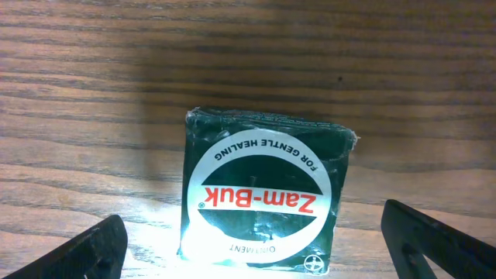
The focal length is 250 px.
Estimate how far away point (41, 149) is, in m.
0.115
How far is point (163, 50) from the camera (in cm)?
10.8
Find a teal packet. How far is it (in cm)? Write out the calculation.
Pixel: (266, 159)
Edge pixels: (183, 182), (339, 198)
Size in pixels = sqrt((339 - 183)^2 + (198 - 182)^2) = 157 px
True size ≈ 6.0 cm
Depth = focal length * true size / size in pixels = 250 * 6.0 / 157 = 9.6 cm
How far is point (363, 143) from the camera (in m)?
0.117
